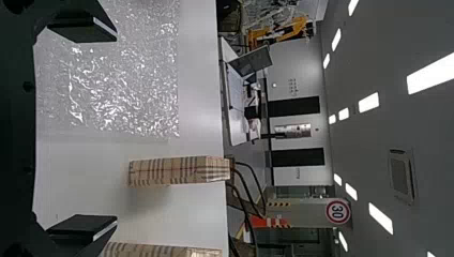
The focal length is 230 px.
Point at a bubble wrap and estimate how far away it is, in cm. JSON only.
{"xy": [106, 82], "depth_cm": 26.0}
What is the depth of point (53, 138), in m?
0.200
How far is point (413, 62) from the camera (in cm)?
313.1
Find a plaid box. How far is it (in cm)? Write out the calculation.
Pixel: (197, 168)
Opposite edges: (178, 157), (179, 183)
Size in pixels = sqrt((179 - 178)^2 + (183 - 157)^2) = 26 px
Physical size ≈ 2.9 cm
Depth = focal length * physical size / size in pixels = 230 * 2.9 / 26 = 25.7 cm
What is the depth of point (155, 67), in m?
0.362
